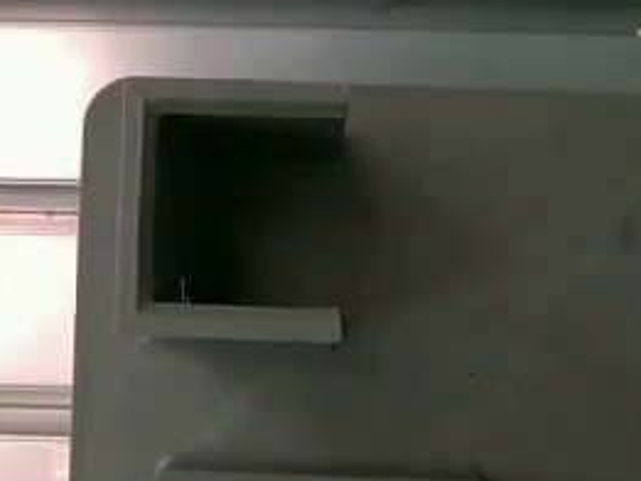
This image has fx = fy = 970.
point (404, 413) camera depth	0.179 meters
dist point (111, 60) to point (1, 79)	0.022 meters
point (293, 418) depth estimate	0.178 meters
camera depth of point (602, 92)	0.185 meters
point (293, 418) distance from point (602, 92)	0.084 meters
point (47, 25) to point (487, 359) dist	0.107 meters
